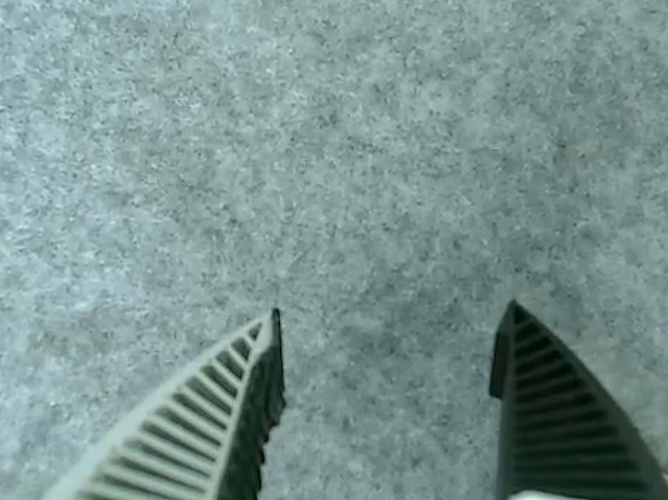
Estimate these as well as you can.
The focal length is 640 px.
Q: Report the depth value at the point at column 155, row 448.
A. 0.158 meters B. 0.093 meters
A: B. 0.093 meters
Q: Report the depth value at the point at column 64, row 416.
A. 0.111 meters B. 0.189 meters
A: B. 0.189 meters
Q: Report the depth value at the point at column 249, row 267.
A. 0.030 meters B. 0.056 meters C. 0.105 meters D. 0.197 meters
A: D. 0.197 meters
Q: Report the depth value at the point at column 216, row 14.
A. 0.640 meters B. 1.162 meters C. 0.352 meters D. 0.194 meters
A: D. 0.194 meters
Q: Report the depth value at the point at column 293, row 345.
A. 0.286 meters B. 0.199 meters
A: B. 0.199 meters
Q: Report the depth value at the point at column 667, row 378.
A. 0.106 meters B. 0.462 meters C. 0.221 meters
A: C. 0.221 meters
